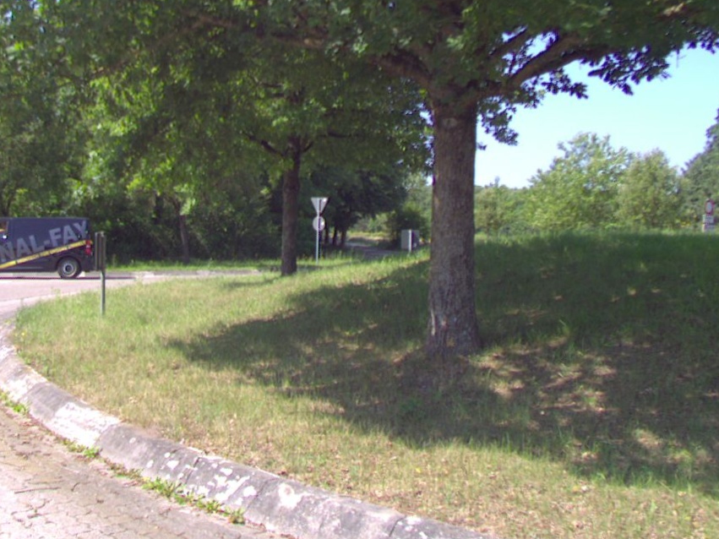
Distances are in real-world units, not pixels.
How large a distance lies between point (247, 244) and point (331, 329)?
2982cm

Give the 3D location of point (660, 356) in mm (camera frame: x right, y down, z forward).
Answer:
(2090, 588, 6575)

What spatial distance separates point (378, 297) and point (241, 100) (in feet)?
9.41

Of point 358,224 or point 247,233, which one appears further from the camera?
point 358,224

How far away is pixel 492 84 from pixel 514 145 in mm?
8304

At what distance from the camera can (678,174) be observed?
43.4 meters

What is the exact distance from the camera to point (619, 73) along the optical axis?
7.08m

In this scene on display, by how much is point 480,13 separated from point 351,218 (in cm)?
6585

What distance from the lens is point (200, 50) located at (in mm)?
7519

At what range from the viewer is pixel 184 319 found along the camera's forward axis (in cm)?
1120

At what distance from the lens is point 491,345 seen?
280 inches

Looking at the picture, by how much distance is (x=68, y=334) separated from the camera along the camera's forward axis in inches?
346

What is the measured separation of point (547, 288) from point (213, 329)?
12.3ft

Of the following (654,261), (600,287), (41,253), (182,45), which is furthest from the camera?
(41,253)

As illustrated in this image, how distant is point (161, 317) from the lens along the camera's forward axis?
39.5ft

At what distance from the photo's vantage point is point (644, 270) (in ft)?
29.9

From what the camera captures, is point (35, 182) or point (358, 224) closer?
point (35, 182)

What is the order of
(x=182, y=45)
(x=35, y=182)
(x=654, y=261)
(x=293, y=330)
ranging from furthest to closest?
(x=35, y=182) > (x=654, y=261) > (x=293, y=330) > (x=182, y=45)

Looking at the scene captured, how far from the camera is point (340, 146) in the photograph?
16080 mm

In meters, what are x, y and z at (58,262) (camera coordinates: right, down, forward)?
(-8.93, -0.17, 24.06)

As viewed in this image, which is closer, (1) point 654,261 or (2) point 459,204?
(2) point 459,204

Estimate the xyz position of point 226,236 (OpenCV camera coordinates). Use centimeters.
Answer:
(-608, -145, 3816)

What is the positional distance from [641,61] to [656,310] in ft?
6.49
